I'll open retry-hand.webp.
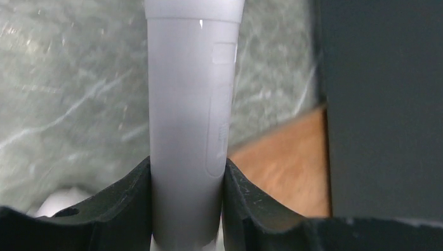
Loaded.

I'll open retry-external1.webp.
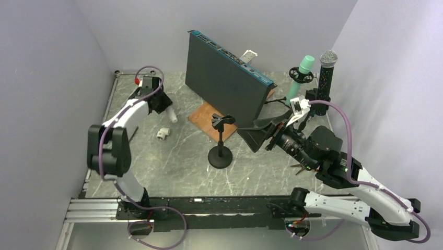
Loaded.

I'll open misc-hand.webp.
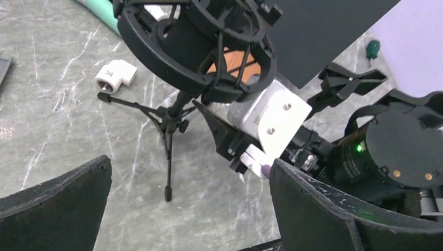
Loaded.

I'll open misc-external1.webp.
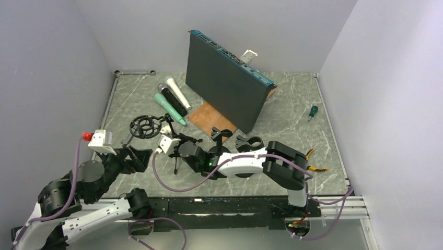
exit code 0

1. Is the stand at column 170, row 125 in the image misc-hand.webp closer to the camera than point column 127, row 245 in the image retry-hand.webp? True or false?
False.
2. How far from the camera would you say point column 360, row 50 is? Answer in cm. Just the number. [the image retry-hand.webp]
25.0
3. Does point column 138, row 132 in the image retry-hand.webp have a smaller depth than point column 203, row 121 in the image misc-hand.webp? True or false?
True.
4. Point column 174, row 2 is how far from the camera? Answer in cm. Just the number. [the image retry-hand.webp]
8.2
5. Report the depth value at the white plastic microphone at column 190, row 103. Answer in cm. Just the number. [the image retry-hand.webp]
9.3
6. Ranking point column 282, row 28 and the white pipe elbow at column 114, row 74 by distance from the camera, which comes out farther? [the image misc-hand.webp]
point column 282, row 28
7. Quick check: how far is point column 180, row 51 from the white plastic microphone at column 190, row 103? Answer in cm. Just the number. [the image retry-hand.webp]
1.7
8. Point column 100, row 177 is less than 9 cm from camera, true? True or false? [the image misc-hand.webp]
False.
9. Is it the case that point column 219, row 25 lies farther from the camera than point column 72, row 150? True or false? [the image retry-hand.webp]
False.
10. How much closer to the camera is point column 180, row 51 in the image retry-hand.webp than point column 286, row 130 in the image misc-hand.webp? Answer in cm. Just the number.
11.0
